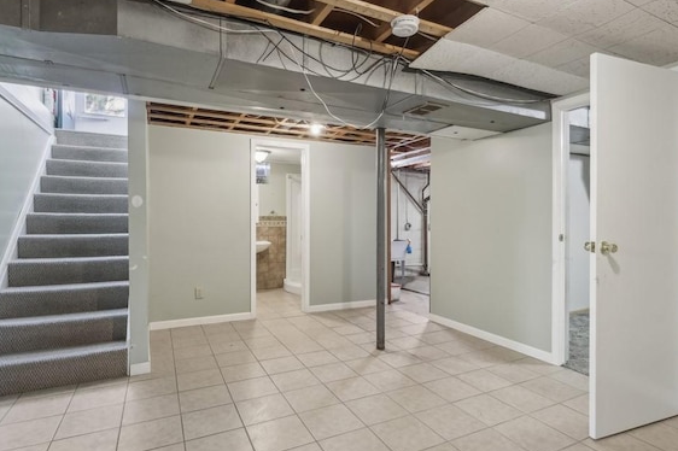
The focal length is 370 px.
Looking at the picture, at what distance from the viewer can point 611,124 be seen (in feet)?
6.85

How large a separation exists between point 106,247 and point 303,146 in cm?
257

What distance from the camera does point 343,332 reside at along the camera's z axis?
4.14 m

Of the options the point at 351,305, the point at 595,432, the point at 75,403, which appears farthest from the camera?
the point at 351,305

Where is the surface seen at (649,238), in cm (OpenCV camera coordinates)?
(192, 8, 224)

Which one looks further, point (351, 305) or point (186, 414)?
point (351, 305)

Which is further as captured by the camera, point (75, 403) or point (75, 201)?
point (75, 201)

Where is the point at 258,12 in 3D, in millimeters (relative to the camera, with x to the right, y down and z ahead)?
(-433, -1155, 1992)

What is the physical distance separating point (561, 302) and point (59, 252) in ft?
15.3

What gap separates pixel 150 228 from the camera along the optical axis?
4.23 metres

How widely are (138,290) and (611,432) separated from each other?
3411 mm

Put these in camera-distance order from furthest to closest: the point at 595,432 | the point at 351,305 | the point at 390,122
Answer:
the point at 351,305
the point at 390,122
the point at 595,432

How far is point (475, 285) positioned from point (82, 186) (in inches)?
180

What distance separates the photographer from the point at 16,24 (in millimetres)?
1698

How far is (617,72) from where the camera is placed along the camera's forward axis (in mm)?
2106

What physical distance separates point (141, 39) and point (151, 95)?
97 cm

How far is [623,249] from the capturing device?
2145 millimetres

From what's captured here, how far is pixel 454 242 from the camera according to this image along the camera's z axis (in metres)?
4.25

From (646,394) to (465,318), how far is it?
1.93 meters

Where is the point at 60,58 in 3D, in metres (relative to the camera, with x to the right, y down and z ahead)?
(-1.52, -0.92, 2.03)

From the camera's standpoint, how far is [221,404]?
2.52 meters

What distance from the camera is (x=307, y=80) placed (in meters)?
2.34

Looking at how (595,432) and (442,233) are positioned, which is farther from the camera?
(442,233)
